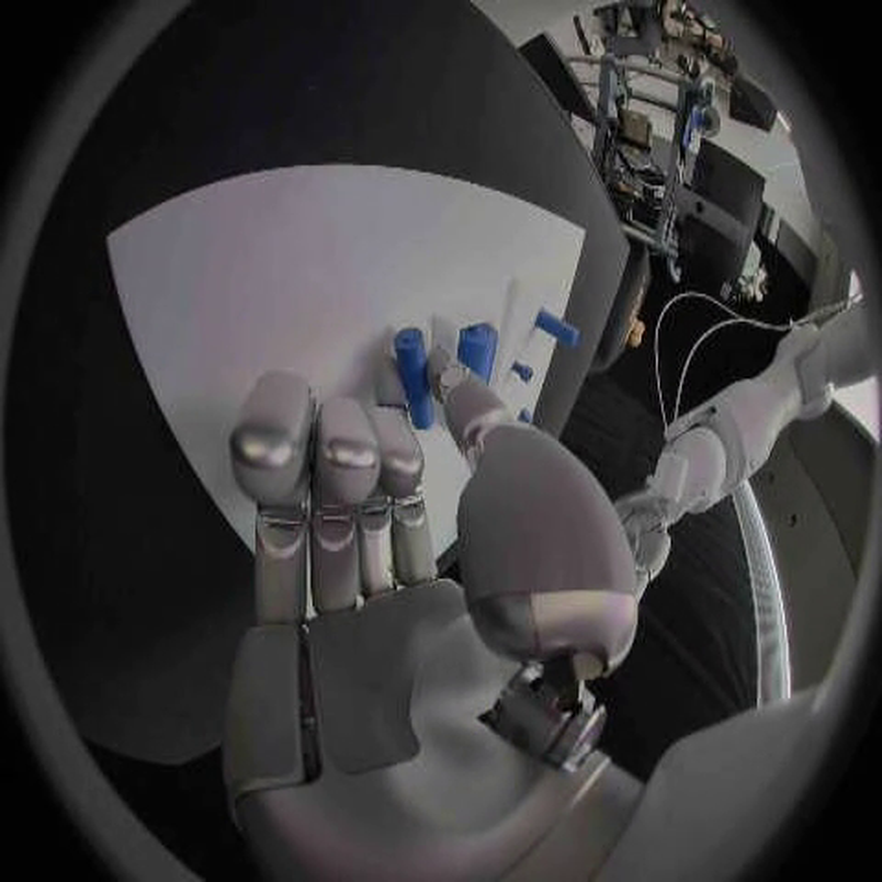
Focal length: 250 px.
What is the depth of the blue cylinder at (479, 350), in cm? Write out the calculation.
Actual span ≈ 2.5 cm
Endpoints: (457, 348), (496, 353)
Apparent span = sqrt((496 - 457)^2 + (353 - 348)^2) = 39 px
Distance = focal length * actual span / apparent span = 250 * 2.5 / 39 = 16.0 cm
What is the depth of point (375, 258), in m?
0.106
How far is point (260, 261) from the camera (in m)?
0.072
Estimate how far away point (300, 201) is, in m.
0.071
